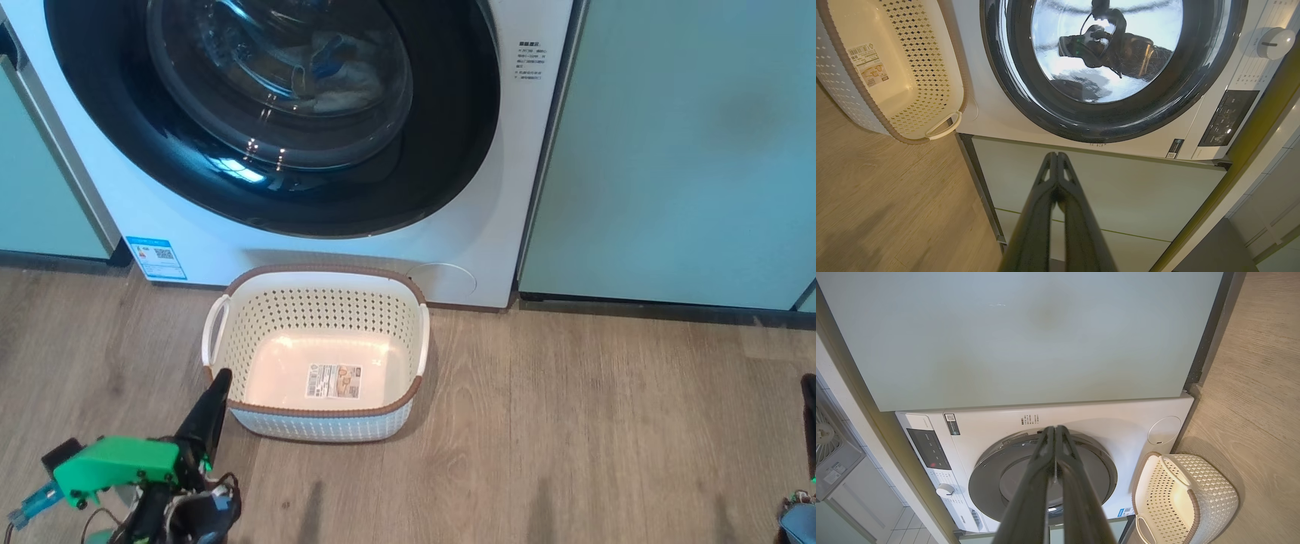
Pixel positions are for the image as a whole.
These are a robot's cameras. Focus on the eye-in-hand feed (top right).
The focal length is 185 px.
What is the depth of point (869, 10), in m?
0.35
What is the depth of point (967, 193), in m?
0.79
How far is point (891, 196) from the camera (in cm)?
45.6
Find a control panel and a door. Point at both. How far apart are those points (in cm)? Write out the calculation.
Control panel: at (1228, 117), depth ~ 41.2 cm
Door: at (1027, 95), depth ~ 45.1 cm
Offset in the image plane ~ 46.9 cm
Depth offset = 45.1 - 41.2 = 3.9 cm
Distance = sqrt(offset in the image plane**2 + depth offset**2) = sqrt(46.9**2 + 3.9**2) = 47.1 cm
